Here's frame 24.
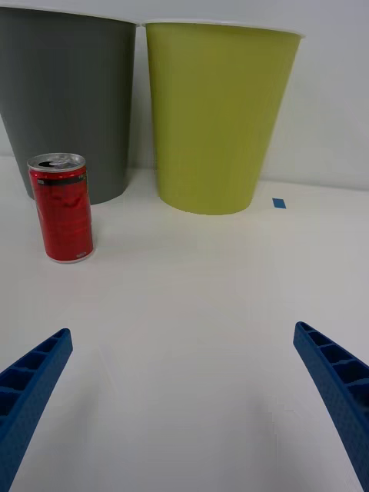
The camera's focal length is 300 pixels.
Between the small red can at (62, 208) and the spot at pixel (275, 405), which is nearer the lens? Going with the spot at pixel (275, 405).
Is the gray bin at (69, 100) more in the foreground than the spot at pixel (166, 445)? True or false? false
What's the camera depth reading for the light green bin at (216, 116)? About 361 mm.
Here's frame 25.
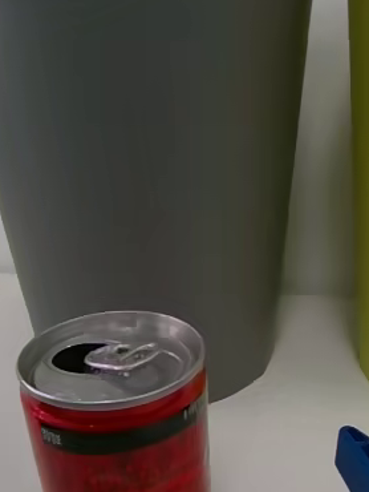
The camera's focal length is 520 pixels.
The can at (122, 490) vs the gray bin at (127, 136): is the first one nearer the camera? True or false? true
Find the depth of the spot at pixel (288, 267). Estimated at 444 mm.
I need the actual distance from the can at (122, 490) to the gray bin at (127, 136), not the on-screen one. Straight line: 150 mm.
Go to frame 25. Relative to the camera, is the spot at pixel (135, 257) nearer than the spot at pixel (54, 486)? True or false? false
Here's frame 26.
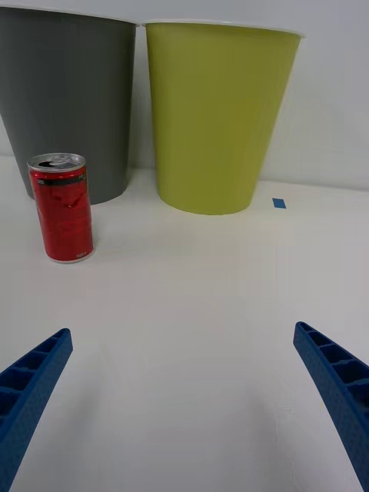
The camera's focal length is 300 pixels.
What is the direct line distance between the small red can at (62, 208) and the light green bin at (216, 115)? About 210 mm, straight-line.
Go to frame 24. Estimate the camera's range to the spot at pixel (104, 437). 183 mm or so.
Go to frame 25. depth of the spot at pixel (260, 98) Roughly 246 mm.
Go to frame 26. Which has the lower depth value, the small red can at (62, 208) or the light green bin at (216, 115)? Looks like the small red can.
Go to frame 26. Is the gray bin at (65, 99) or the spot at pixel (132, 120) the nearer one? The nearer one is the gray bin at (65, 99).
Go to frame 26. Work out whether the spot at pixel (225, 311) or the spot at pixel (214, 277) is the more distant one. The spot at pixel (214, 277), it's more distant.
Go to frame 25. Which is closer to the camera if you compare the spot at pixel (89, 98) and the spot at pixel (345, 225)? The spot at pixel (89, 98).
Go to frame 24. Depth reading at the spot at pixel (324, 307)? The camera is 295 mm from the spot at pixel (324, 307).
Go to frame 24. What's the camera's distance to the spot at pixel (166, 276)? Roughly 319 mm.
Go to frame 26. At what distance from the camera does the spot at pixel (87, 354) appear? It's 231 mm away.
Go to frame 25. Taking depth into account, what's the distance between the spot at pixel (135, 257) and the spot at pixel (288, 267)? Approximately 221 mm.
